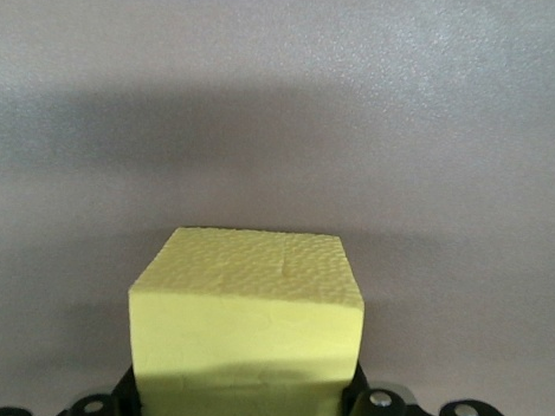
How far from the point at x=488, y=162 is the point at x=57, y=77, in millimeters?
154 millimeters

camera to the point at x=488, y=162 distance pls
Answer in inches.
6.3 inches

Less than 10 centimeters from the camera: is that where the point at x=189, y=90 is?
nope

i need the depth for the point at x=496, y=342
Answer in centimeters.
17.7 centimeters

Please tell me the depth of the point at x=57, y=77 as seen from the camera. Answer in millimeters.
158 millimeters

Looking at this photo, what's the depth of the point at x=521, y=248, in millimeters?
167 millimeters

